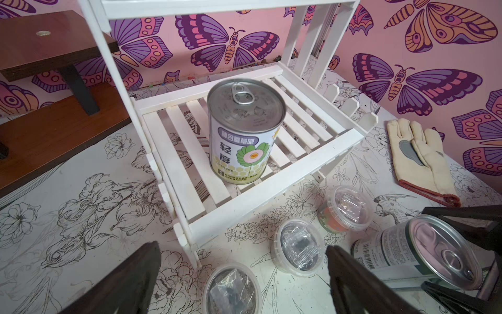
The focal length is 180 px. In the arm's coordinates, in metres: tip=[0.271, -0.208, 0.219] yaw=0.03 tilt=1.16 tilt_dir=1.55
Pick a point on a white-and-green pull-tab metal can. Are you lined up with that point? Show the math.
White-and-green pull-tab metal can: pixel (245, 130)
Where the gripper would land, going straight down: (227, 283)
Gap right in the picture ≈ 0.001 m
Gap up in the picture ≈ 0.085 m
Picture right, in the arm's axes = (cos(yaw), sin(yaw)) = (cos(0.03), sin(0.03)) = (1.000, 0.030)
Picture up, in the arm's axes = (-sin(yaw), cos(yaw)) = (-0.030, 1.000)
Move = gap right × picture right + gap up × picture up = 0.001 × (1.000, 0.030) + 0.085 × (-0.030, 1.000) = (-0.002, 0.085) m
New position = tip + move = (0.271, -0.208) + (-0.002, 0.085) = (0.269, -0.123) m
Length of the move = √((-0.002)² + 0.085²) = 0.085 m
Lined up (within 0.02 m)? 0.085 ≥ 0.02, so no
